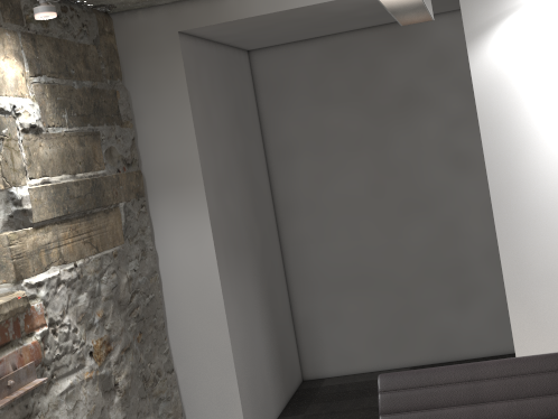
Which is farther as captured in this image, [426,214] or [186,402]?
[426,214]

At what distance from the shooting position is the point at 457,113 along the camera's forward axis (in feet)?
18.7

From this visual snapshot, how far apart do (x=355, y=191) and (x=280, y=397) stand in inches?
50.5

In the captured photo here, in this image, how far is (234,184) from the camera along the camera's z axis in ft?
17.0

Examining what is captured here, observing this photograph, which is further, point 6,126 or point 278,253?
point 278,253

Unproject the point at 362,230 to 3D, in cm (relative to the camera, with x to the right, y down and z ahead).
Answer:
(50, 12, 589)

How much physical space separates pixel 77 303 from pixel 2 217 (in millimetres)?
548

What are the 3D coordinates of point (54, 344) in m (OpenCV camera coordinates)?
(-0.78, 0.47, 3.56)

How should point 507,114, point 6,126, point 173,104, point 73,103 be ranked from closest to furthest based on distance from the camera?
point 6,126 < point 73,103 < point 507,114 < point 173,104

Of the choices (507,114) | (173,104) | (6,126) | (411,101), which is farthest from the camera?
(411,101)

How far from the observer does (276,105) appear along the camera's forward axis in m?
5.92

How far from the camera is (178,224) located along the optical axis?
4684mm

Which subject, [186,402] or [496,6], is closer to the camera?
[496,6]

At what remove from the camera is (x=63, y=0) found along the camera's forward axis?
13.4 feet

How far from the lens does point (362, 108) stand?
229 inches

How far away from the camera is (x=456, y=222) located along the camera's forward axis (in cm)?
577

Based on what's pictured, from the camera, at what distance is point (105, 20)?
4.52 m

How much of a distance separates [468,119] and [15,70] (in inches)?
115

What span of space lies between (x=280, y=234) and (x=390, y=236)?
66 cm

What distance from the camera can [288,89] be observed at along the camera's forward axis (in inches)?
232

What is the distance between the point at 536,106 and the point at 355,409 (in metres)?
1.90

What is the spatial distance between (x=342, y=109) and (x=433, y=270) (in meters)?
1.09

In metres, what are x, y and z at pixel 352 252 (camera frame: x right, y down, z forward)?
(0.44, 0.26, 5.92)
